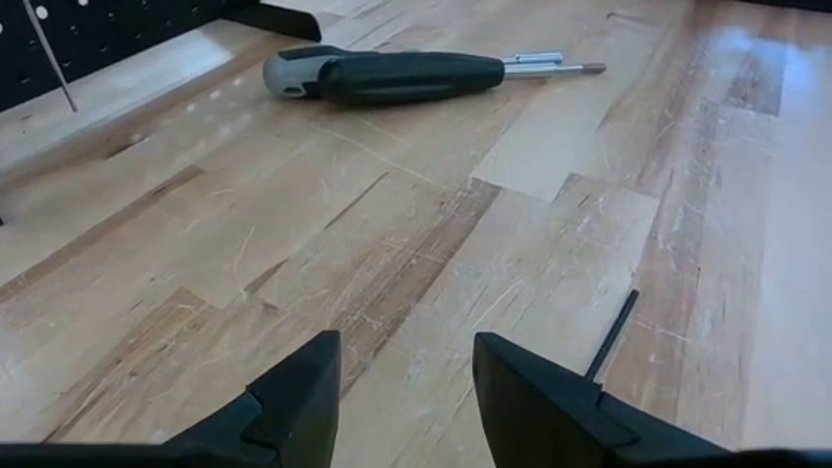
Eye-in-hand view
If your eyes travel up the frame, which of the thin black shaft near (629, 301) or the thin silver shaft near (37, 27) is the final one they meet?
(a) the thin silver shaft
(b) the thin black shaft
a

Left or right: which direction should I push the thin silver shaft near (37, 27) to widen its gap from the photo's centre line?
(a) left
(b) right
a

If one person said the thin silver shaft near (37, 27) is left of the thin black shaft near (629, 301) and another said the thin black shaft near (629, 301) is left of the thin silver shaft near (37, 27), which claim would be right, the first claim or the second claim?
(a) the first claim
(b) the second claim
a

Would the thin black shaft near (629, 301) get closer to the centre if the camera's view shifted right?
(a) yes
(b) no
a

